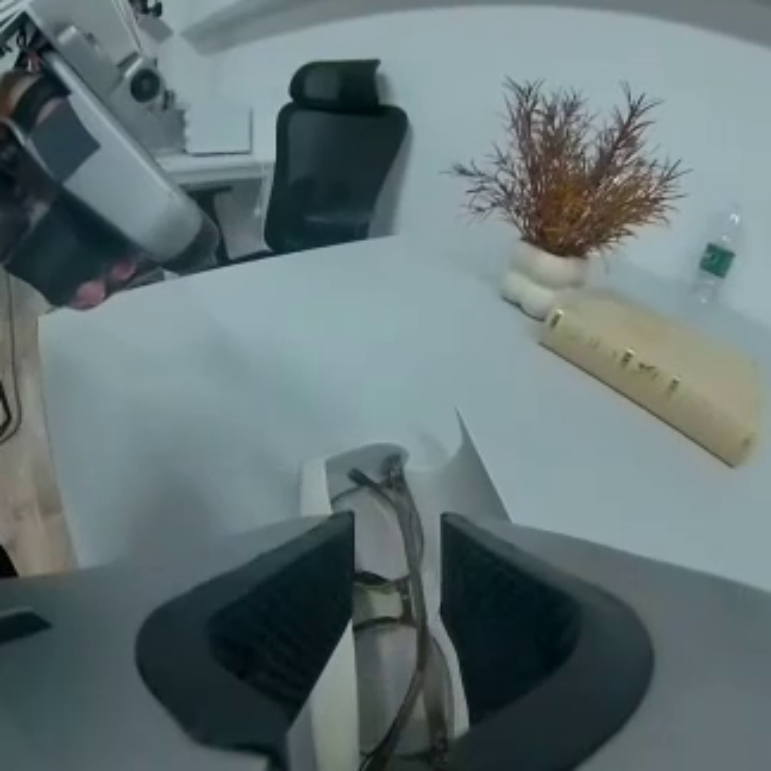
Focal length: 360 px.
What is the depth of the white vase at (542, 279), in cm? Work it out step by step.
Real span ≈ 7.6 cm
Edges: (528, 315), (553, 256)
Span in the image = √((553 - 528)² + (315 - 256)²) = 64 px
Depth = focal length × real span / span in the image = 360 × 7.6 / 64 = 42.8 cm
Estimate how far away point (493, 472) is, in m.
0.221
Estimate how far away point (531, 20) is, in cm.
68.9
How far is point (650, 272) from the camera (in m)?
0.746
